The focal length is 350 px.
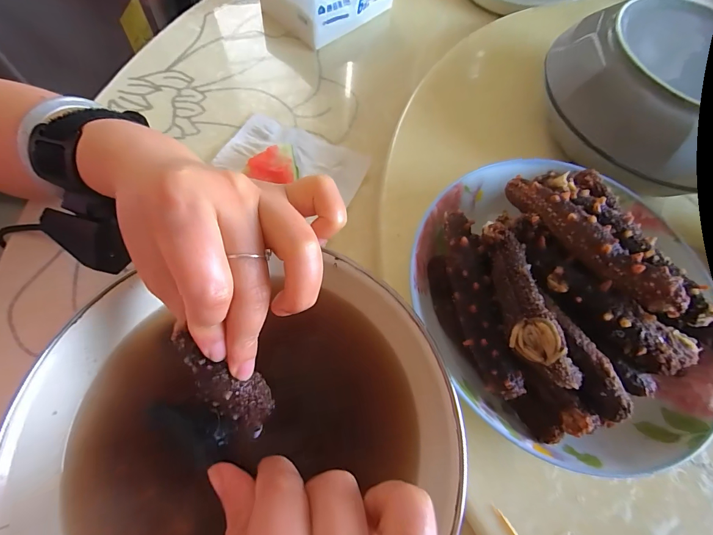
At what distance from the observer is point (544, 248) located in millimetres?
196

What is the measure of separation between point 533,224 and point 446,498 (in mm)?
148

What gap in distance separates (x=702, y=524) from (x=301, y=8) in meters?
0.515

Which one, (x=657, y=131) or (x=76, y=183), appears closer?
(x=76, y=183)

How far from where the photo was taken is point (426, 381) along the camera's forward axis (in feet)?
0.615

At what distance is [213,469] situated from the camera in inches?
5.88

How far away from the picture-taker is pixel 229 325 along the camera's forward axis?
0.154 metres

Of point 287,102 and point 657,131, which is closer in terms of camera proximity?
point 657,131

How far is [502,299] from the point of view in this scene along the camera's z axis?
0.188 m

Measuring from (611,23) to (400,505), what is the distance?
1.154ft

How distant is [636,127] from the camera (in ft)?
0.791

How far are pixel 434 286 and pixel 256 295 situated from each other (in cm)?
11.8

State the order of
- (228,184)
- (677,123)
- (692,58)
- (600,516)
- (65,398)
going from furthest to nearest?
(692,58) > (677,123) > (600,516) > (65,398) > (228,184)

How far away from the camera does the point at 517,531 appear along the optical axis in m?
0.191

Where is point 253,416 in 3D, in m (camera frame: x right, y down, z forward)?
(-0.055, 0.078, 0.182)

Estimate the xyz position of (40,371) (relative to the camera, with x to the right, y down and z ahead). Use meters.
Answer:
(-0.150, 0.049, 0.164)

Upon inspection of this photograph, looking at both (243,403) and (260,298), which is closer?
(260,298)

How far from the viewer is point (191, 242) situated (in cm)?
13.2

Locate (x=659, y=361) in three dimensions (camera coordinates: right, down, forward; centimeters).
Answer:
(15.7, 4.9, 18.0)

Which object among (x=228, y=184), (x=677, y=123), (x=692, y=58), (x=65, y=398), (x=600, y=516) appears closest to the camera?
(x=228, y=184)

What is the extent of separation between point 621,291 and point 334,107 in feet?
0.967

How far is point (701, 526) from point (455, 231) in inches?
8.76

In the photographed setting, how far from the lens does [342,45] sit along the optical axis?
1.333 feet
